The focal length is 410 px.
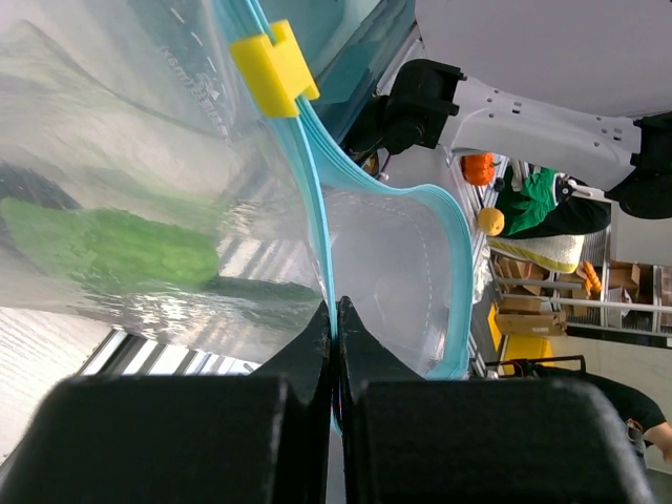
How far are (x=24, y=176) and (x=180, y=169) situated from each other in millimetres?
103

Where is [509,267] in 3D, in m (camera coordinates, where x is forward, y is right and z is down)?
(4.350, 1.809, 0.126)

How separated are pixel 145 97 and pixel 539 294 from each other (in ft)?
15.02

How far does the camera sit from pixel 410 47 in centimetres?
67.6

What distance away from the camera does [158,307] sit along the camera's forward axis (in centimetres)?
32.6

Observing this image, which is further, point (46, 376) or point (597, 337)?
point (597, 337)

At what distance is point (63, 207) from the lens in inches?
10.67

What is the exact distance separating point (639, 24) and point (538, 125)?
0.33 metres

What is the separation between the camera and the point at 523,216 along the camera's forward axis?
143.5cm

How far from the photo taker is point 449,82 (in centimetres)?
43.5

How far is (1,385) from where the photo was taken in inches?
10.01

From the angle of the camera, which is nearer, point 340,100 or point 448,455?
point 448,455

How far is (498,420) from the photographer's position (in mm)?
32

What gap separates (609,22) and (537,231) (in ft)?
3.48

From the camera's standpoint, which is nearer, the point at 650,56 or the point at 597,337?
the point at 650,56

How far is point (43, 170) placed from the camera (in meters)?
0.26

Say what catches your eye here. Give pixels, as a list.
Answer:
- floppy zip-top bag (389, 264)

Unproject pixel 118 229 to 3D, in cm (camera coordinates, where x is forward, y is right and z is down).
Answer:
(29.5, -16.0, -1.9)
